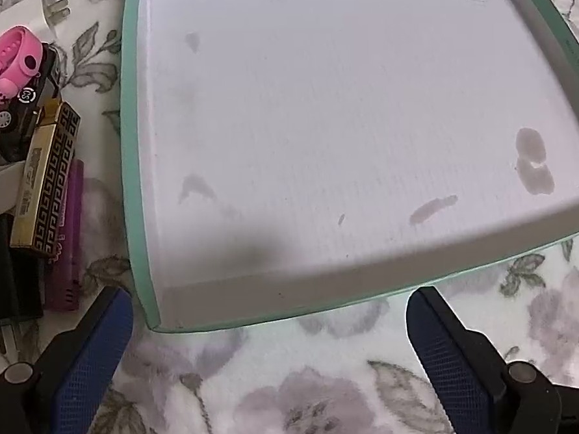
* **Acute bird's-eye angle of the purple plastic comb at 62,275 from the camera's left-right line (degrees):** 86 deg
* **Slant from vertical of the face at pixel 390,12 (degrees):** 90 deg
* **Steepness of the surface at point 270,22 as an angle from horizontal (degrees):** 0 deg
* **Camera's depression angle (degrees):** 74 deg
